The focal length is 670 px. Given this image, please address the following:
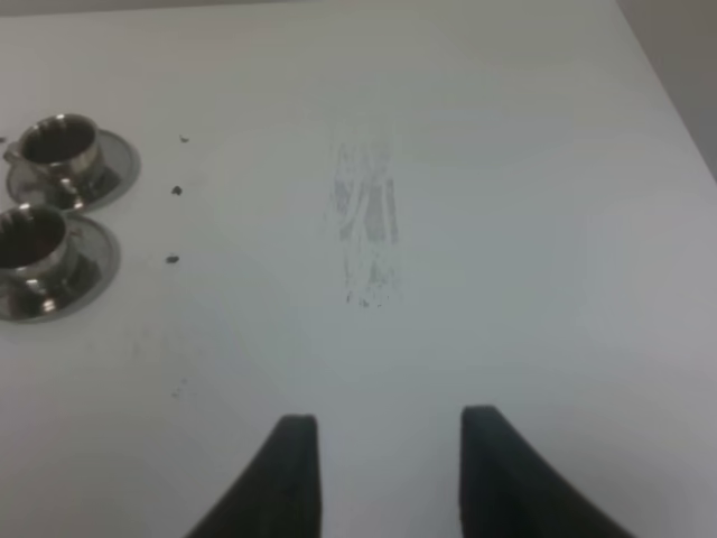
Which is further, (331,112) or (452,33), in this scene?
(452,33)

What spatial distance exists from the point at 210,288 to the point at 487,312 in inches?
7.36

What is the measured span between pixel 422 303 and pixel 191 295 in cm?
15.6

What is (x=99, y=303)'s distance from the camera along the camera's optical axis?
45.3 cm

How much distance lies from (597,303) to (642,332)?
0.032 m

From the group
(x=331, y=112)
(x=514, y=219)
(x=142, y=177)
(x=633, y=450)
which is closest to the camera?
(x=633, y=450)

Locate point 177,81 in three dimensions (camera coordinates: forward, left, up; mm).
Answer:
(607, 160, 172)

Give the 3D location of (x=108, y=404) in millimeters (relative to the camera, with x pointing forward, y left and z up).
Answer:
(405, 148, -77)

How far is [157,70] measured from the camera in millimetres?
618

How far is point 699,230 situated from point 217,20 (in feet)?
1.560

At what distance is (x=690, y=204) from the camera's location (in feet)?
1.637

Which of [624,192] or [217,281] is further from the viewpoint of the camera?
[624,192]

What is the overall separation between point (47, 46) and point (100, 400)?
399 mm

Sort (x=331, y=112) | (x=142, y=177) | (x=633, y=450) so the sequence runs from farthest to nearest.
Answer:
(x=331, y=112) > (x=142, y=177) > (x=633, y=450)

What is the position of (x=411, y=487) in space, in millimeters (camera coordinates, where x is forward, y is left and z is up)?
(371, -30, -116)

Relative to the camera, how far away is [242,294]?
17.94 inches

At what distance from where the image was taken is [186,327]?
1.439ft

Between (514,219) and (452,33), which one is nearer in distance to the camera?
(514,219)

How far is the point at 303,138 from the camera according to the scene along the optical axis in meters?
0.556

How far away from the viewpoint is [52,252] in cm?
42.6

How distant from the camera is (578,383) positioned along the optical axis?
409 mm

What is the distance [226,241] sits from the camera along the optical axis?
1.593 feet

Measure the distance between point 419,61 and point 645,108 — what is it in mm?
199
